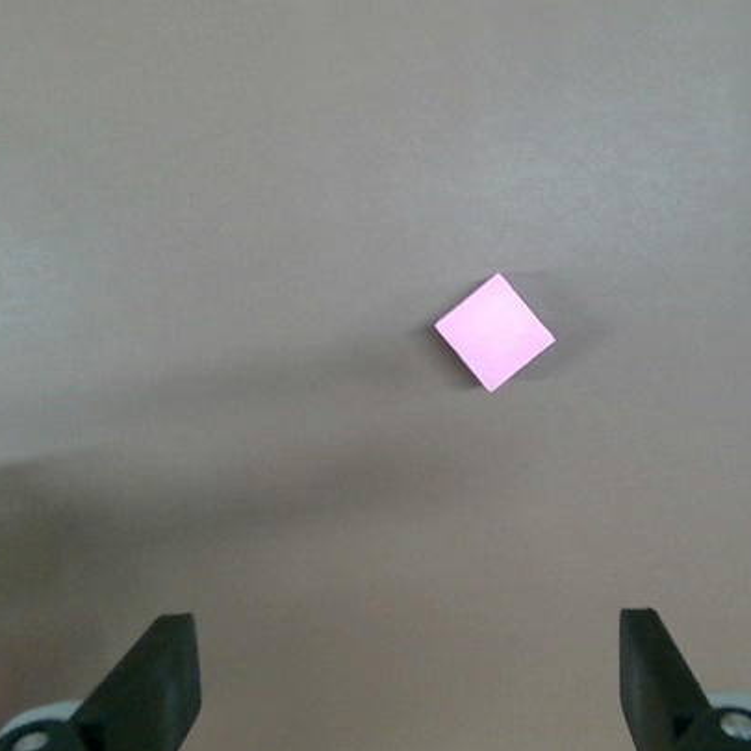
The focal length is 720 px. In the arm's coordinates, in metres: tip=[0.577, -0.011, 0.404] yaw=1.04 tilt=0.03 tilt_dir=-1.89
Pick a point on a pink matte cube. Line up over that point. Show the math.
Pink matte cube: pixel (494, 329)
Where the gripper would land: (455, 371)
Gap right in the image ≈ 0.029 m
Gap up in the image ≈ 0.038 m
Image right, in the arm's axes = (cos(yaw), sin(yaw)) = (cos(1.04), sin(1.04)) = (0.506, 0.862)
Image up, in the arm's axes = (-sin(yaw), cos(yaw)) = (-0.862, 0.506)
Move = gap right · image right + gap up · image up = 0.029 · (0.506, 0.862) + 0.038 · (-0.862, 0.506) = (-0.018, 0.044) m
New position = tip + move = (0.577, -0.011) + (-0.018, 0.044) = (0.559, 0.033) m
Distance to move = √((-0.018)² + 0.044²) = 0.048 m
Lined up to begin with (within 0.02 m)? 0.048 ≥ 0.02, so no
